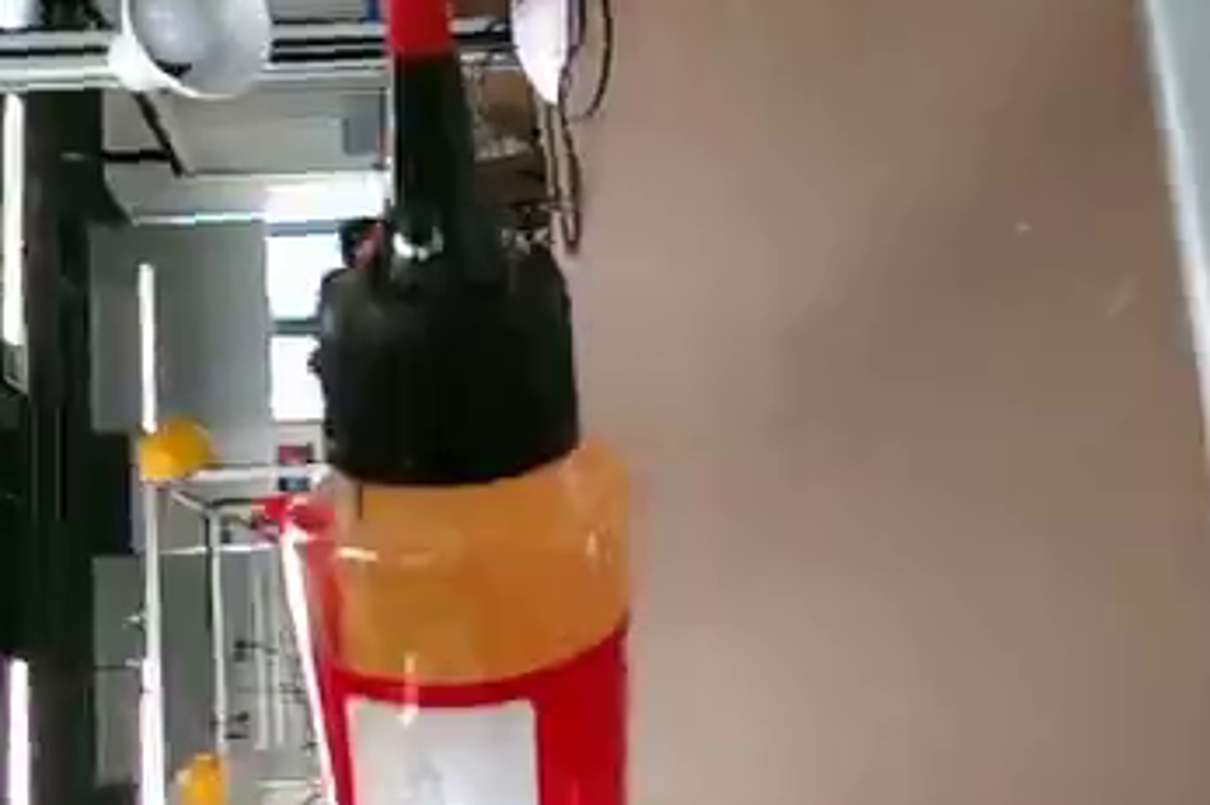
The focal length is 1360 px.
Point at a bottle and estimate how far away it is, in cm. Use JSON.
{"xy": [458, 545], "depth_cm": 10.5}
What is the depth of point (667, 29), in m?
0.670
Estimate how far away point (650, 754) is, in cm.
86.2
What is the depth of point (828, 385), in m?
0.442
